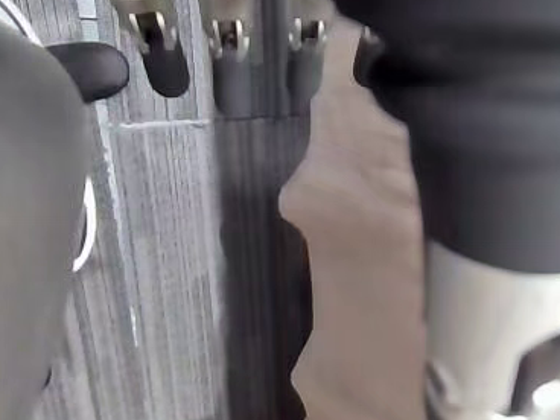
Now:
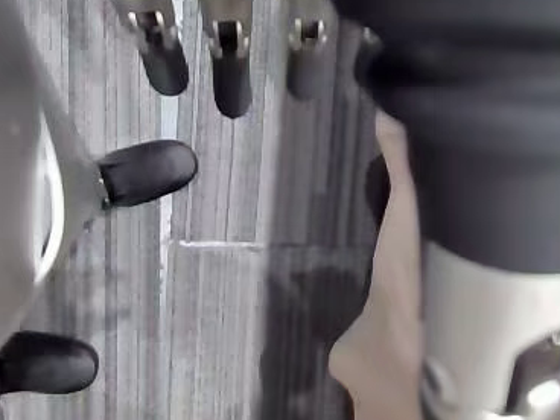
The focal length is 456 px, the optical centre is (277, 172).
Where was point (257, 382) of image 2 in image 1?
[220, 253]
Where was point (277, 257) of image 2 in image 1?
[223, 132]
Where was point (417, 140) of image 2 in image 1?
on the gripper
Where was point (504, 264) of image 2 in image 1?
on the gripper
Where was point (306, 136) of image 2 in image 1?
hidden
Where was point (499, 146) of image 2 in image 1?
on the gripper
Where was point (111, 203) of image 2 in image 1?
hidden
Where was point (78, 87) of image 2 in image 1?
out of view
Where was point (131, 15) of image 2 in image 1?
on the gripper
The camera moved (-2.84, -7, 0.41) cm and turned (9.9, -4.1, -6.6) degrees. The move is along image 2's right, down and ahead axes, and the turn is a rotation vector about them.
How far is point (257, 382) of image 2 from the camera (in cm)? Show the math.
In image 1: (220, 253)
Lens distortion: small
With the camera's turn undone = (220, 253) rotated by (-9.9, 4.1, 6.6) degrees = (237, 331)
Parallax in y = 331 − 382 = -51 px
Pixels from centre = 331 − 172 = 159 px
Depth = (focal length × move down − pixels from centre × move ahead) ÷ parallax = (456 × (-7) − 159 × 0.41) ÷ (-51) = (-3192 − 65.19) ÷ (-51) = -3257.19 ÷ (-51) = 63.9 cm
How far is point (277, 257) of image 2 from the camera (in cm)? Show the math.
In image 1: (223, 132)
Lens distortion: small
With the camera's turn undone = (223, 132) rotated by (-9.9, 4.1, 6.6) degrees = (256, 207)
Parallax in y = 207 − 257 = -50 px
Pixels from centre = 207 − 172 = 35 px
Depth = (focal length × move down − pixels from centre × move ahead) ÷ parallax = (456 × (-7) − 35 × 0.41) ÷ (-50) = (-3192 − 14.35) ÷ (-50) = -3206.35 ÷ (-50) = 64.1 cm
